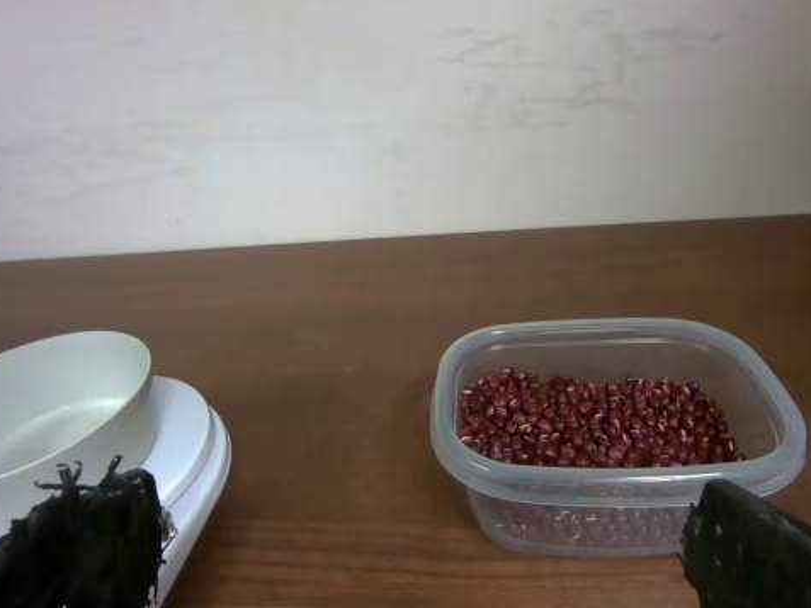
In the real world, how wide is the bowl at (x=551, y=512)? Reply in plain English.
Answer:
The true width of the bowl at (x=551, y=512) is 15.7 cm.
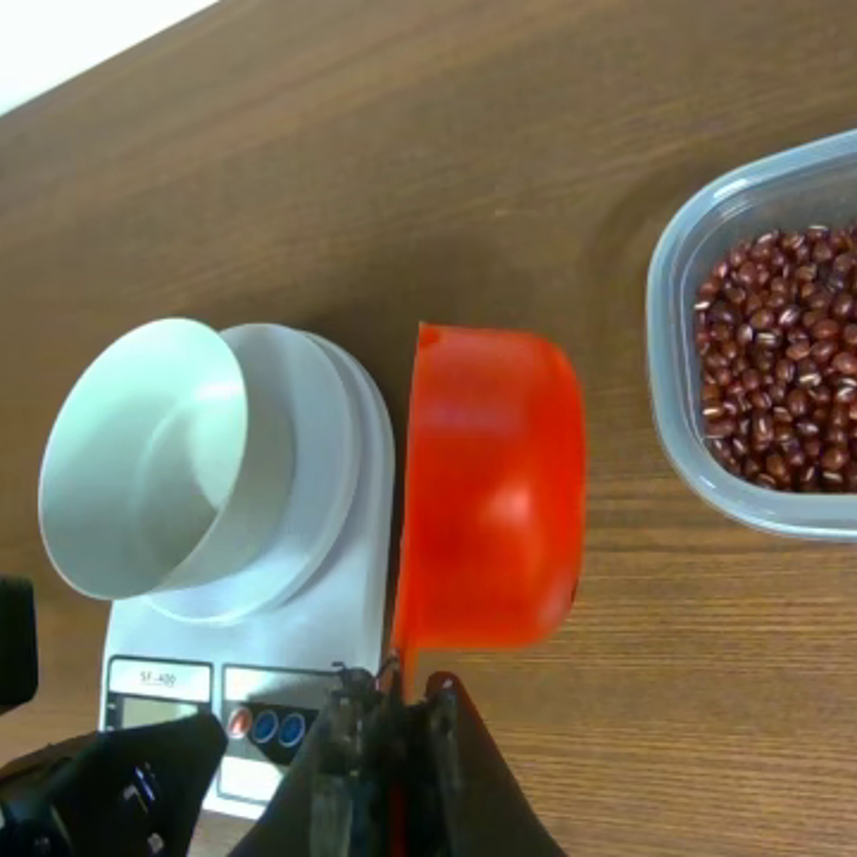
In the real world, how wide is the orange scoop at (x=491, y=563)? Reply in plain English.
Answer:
The true width of the orange scoop at (x=491, y=563) is 2.4 cm.
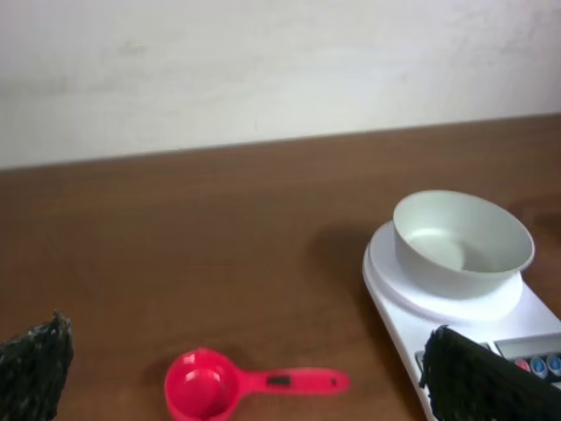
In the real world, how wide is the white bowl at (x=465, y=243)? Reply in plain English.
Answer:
The true width of the white bowl at (x=465, y=243) is 11.8 cm.
